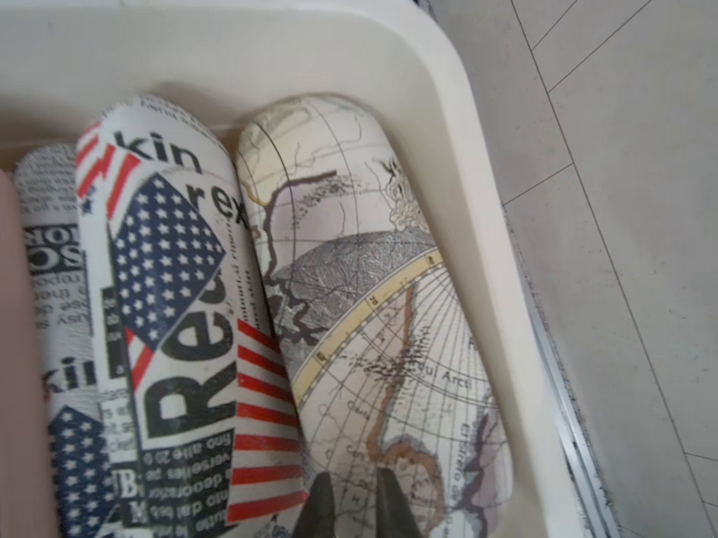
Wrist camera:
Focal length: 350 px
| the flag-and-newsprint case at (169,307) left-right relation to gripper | left |
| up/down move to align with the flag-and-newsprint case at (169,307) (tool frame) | 4.3 centimeters up |
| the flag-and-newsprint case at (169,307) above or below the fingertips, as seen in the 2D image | above |
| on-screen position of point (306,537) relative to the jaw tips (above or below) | below |
